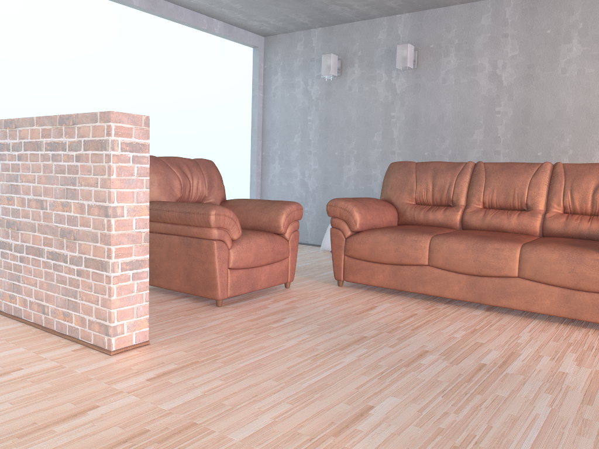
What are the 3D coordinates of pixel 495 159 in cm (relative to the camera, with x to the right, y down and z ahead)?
(182, -60, 480)

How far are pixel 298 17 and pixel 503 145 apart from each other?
2.49 metres

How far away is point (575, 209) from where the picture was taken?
11.6 ft

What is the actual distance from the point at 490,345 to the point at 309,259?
264 cm

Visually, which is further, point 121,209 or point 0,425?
point 121,209

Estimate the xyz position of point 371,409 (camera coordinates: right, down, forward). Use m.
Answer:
(0.25, 0.65, 1.82)

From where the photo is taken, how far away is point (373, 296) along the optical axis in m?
3.58

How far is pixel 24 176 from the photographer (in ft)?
8.59

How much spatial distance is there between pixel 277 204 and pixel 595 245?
2.01m

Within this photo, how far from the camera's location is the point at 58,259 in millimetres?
2481

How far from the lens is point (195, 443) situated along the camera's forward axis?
1.56m

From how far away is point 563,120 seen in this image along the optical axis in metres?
4.46

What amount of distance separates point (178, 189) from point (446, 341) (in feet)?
6.70

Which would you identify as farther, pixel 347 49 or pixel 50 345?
pixel 347 49

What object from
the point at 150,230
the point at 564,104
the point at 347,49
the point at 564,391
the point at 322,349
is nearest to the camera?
the point at 564,391

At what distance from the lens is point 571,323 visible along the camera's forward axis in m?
3.03

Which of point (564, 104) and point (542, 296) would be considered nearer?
point (542, 296)

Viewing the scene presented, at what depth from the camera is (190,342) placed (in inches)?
97.5

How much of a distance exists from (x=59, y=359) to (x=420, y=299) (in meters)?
2.26

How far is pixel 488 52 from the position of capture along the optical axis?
188 inches

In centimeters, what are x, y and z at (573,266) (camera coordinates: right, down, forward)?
(153, 23, 289)

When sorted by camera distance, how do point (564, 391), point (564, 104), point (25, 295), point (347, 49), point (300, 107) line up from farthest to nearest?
point (300, 107), point (347, 49), point (564, 104), point (25, 295), point (564, 391)

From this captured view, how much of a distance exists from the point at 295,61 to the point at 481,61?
2.15 meters
